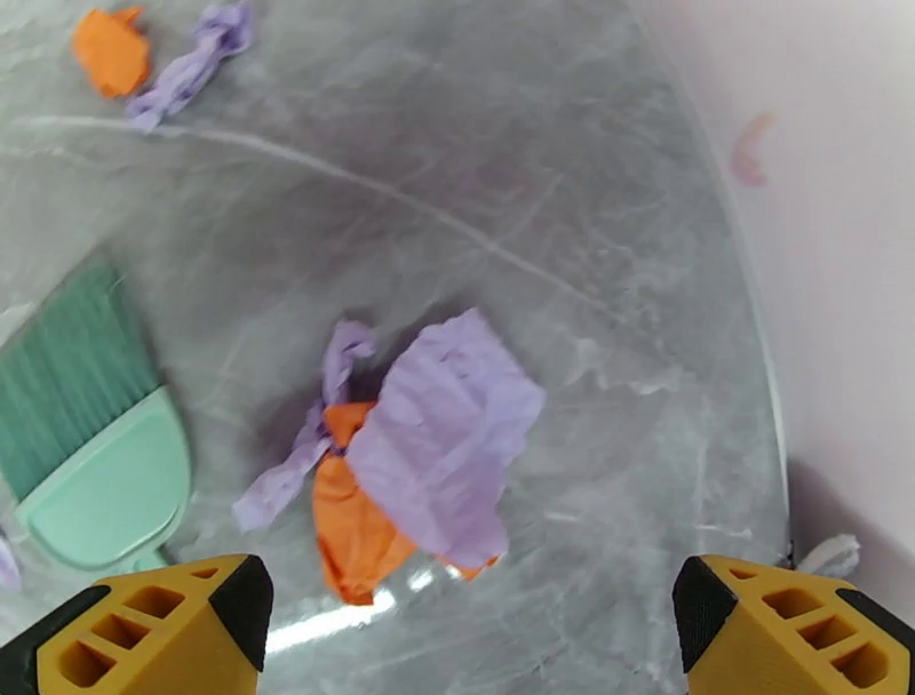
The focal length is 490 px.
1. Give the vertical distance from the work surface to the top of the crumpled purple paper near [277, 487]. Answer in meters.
0.017 m
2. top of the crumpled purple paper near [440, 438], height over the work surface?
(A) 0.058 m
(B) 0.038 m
(B) 0.038 m
